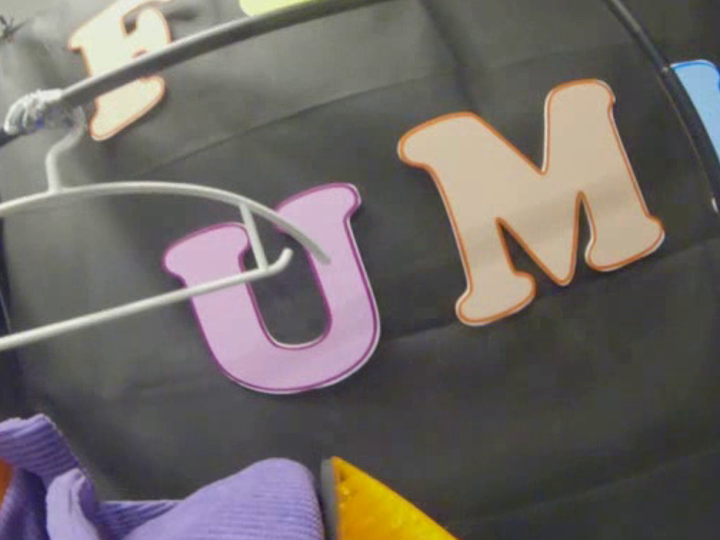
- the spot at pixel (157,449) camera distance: 57.8 cm
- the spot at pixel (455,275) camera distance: 59.5 cm
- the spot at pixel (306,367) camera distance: 60.8 cm
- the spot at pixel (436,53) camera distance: 61.3 cm
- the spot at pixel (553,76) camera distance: 59.3 cm
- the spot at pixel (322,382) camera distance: 60.4 cm
